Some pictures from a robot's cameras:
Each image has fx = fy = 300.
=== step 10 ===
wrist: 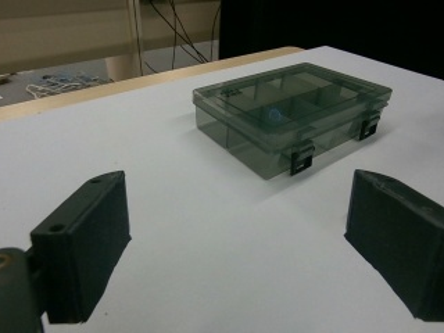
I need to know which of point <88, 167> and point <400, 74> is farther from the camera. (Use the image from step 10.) point <400, 74>
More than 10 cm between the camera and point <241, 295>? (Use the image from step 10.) yes
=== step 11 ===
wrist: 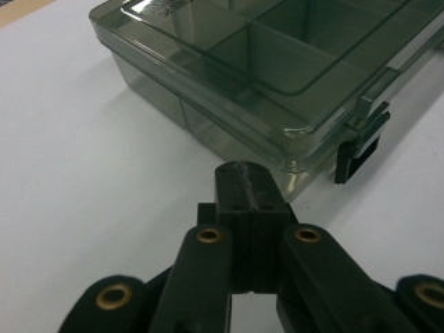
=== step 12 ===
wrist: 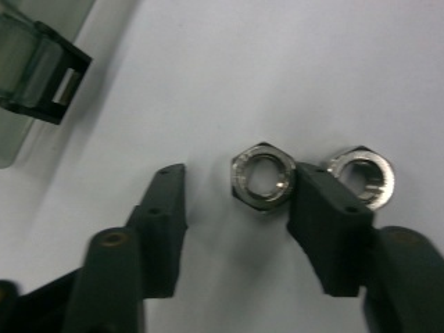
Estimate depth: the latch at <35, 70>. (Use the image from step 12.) 8.3 cm
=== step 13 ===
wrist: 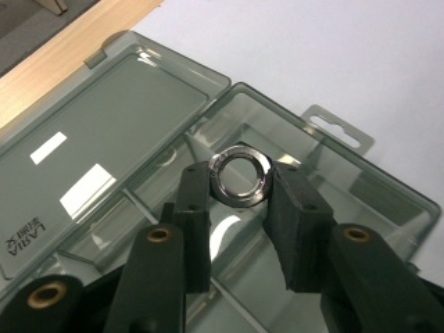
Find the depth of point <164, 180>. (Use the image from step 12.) 8.7 cm
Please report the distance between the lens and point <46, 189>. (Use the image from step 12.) 11.2 cm
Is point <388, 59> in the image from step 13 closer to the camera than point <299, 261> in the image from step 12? no
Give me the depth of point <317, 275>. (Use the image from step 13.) 6.9 cm
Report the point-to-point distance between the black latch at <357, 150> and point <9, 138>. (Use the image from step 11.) 18.7 cm
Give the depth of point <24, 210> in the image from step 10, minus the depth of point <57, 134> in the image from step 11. 7.5 cm
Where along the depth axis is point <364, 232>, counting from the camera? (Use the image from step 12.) 6.7 cm
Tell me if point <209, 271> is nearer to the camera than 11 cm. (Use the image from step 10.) no
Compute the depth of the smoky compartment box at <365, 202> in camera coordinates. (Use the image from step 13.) 18.0 cm
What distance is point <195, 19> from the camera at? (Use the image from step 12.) 10.9 cm
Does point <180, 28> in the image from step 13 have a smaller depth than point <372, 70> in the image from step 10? yes
